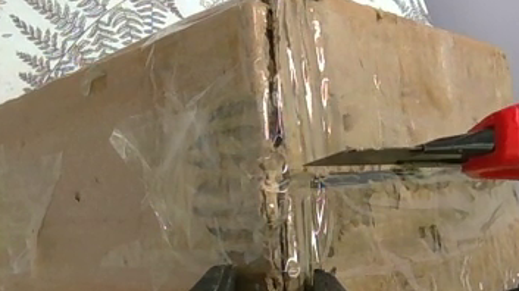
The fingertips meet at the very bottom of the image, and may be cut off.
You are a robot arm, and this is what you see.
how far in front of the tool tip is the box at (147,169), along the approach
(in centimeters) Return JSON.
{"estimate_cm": 3.2}
